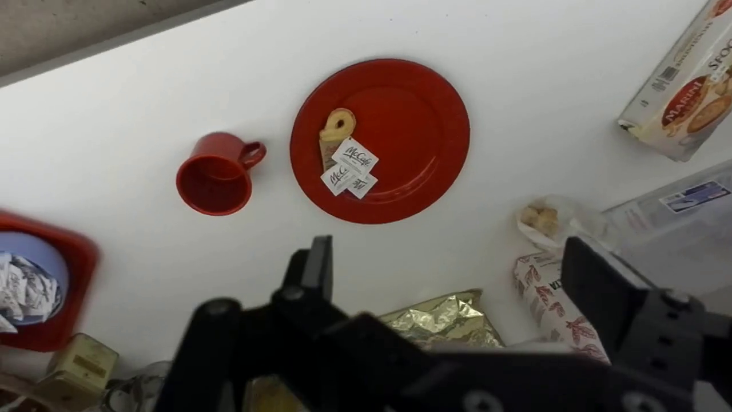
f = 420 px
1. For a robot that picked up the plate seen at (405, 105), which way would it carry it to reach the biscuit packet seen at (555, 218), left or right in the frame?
right
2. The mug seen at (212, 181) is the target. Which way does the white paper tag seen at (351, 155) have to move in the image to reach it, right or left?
left
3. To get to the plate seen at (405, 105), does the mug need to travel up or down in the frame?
up
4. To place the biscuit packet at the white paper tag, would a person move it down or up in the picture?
up
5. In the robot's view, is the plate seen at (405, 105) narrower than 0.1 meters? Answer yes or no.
no
